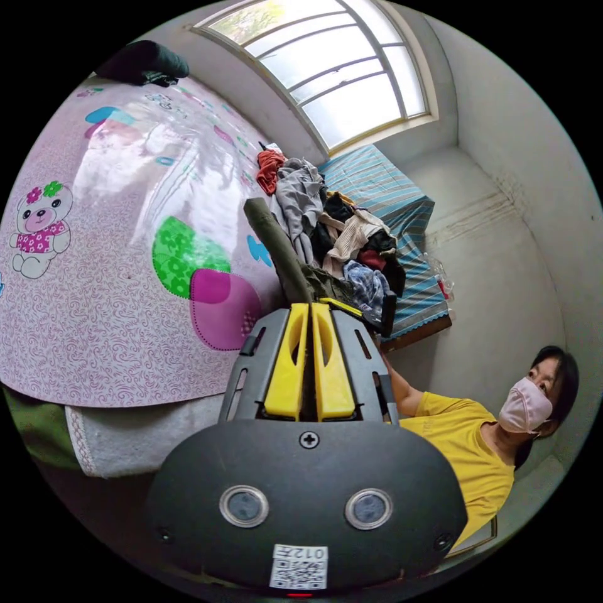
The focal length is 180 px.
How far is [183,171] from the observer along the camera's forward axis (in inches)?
10.14

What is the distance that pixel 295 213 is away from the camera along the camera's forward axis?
65.1 centimetres

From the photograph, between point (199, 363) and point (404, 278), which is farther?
point (404, 278)

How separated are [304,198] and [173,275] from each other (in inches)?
27.81

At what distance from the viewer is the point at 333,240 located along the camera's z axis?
1.00 meters

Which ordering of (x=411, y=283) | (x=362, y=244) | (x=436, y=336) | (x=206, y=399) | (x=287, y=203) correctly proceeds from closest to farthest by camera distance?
(x=206, y=399)
(x=287, y=203)
(x=362, y=244)
(x=411, y=283)
(x=436, y=336)

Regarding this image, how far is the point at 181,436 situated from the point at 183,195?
0.37 meters

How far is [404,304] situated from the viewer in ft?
4.26

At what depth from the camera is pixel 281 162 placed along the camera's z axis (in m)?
0.75

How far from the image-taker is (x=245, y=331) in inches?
10.81

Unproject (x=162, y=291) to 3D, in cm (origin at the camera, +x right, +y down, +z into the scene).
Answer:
(-16.8, -1.9, 17.0)

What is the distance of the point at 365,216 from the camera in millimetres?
1106

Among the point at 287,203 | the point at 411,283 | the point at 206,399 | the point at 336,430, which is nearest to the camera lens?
the point at 336,430

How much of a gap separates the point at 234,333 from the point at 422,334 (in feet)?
4.65

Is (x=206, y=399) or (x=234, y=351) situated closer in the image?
(x=206, y=399)

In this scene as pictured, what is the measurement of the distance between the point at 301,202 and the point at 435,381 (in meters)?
2.11

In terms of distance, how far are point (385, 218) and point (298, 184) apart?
41.56 inches

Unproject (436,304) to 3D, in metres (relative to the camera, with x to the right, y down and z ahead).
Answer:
(1.055, -0.026, 1.170)

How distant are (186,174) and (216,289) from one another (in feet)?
0.93

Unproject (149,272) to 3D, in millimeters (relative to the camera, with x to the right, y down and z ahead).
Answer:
(-179, -40, 156)

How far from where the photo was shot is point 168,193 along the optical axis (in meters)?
0.21

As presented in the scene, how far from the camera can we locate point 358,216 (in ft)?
3.58

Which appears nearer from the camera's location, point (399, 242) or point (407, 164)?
point (399, 242)
